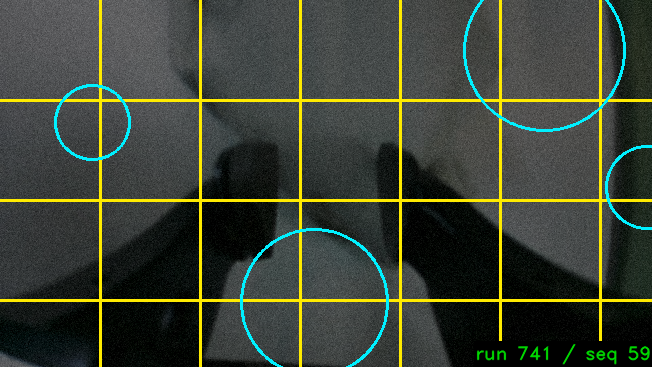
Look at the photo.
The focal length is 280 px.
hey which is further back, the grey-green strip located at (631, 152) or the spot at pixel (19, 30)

Farther: the grey-green strip located at (631, 152)

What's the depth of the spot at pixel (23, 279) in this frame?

162mm.

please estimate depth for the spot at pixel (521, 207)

It's 199mm away.

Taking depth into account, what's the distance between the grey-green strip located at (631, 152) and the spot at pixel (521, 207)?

Somewhere around 107mm.

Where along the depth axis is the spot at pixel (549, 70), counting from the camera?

Roughly 208mm from the viewpoint.

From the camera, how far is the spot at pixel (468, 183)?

Approximately 193mm.

